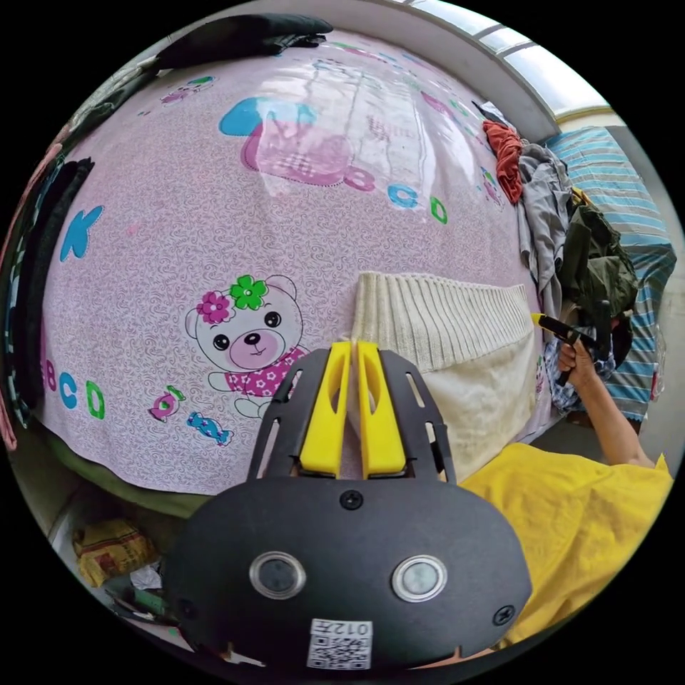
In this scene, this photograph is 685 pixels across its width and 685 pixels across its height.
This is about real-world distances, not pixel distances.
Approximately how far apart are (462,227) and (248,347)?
348mm

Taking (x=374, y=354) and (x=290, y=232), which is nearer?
(x=374, y=354)

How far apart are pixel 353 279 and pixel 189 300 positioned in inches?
6.39

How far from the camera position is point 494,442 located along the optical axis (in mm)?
267

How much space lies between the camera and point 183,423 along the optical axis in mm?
147

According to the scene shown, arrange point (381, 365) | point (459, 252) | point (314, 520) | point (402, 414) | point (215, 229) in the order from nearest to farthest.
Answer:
point (314, 520) < point (402, 414) < point (381, 365) < point (215, 229) < point (459, 252)

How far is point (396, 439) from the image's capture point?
0.227 ft

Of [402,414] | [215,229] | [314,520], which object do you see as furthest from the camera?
[215,229]

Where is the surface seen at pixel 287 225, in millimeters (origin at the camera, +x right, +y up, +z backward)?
(-58, 123, -174)

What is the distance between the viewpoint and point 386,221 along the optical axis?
21.0 cm

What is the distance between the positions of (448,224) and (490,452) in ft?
1.243

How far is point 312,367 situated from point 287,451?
0.151 ft

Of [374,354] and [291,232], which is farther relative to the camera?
[291,232]

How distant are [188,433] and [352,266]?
239 millimetres

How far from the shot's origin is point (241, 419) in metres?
0.169

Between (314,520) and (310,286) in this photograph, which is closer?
(314,520)

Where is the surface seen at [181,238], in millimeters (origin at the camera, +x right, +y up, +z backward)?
(-159, 106, -137)

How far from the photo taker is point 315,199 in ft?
0.596

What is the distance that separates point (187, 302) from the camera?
0.146m

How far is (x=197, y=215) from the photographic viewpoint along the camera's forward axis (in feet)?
0.459

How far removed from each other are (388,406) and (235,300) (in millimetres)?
159

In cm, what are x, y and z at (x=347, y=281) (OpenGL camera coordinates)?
(0.2, 6.9, -19.9)

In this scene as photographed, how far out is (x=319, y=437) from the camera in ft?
0.231
